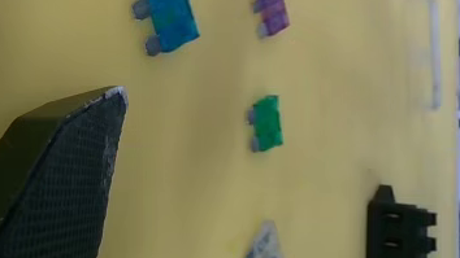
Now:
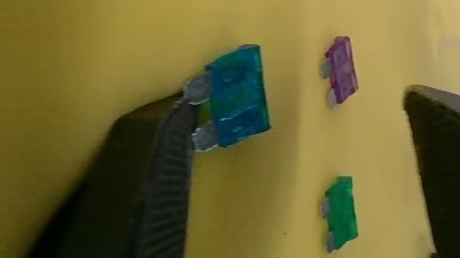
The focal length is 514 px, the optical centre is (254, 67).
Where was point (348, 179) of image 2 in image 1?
[275, 97]
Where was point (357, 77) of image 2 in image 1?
[288, 15]
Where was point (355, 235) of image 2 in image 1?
[280, 143]
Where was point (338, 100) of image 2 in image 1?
[269, 33]
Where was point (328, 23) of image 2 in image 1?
out of view
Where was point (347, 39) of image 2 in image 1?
out of view
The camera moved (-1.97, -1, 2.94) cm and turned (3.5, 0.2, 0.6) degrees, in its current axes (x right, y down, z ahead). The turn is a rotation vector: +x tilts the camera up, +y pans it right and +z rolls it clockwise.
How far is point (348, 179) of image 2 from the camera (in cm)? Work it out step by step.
Match in image 1: (275, 97)
Lens distortion: small
Corrected for the turn = (275, 97) rotated by (-3.5, -0.2, -0.6) degrees = (274, 128)
Disparity in x = 274 - 348 = -74 px
Pixels from centre = 274 - 254 = 20 px
Depth = (focal length × move right - pixels from centre × move ahead) / disparity = (514 × (-1.97) - 20 × 2.94) / (-74) = (-1012.58 - 58.8) / (-74) = -1071.38 / (-74) = 14.5 cm
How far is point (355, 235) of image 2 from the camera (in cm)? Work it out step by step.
Match in image 1: (280, 143)
Lens distortion: small
Corrected for the turn = (280, 143) rotated by (-3.5, -0.2, -0.6) degrees = (279, 175)
Disparity in x = 279 - 355 = -76 px
Pixels from centre = 279 - 254 = 25 px
Depth = (focal length × move right - pixels from centre × move ahead) / disparity = (514 × (-1.97) - 25 × 2.94) / (-76) = (-1012.58 - 73.5) / (-76) = -1086.08 / (-76) = 14.3 cm
